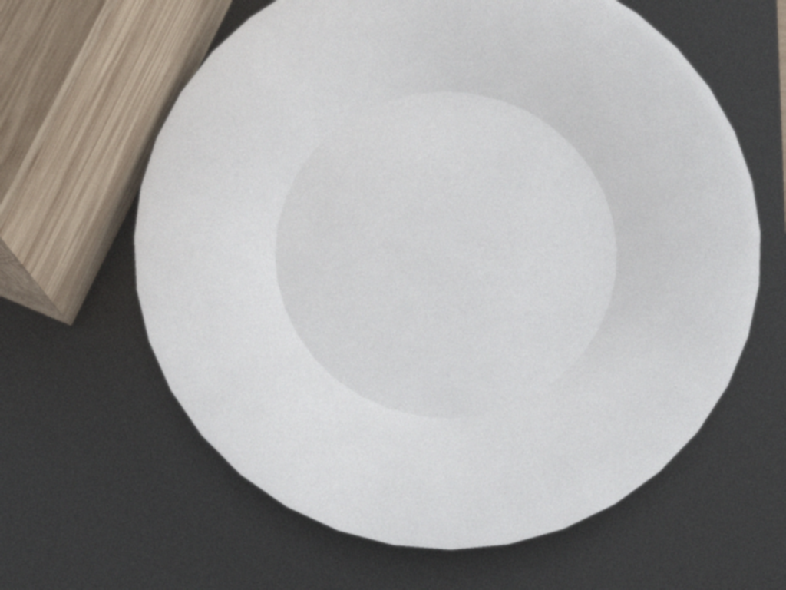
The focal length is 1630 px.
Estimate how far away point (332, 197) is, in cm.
43.9
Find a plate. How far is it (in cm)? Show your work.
Position in the image: (447, 260)
Edges: (137, 274), (758, 274)
Size in the image = 758 − 137 = 621 px
Real size ≈ 15.9 cm
Depth = focal length × real size ÷ size in the image = 1630 × 15.9 ÷ 621 = 41.7 cm
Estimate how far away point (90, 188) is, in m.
0.41
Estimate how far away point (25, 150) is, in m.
0.45
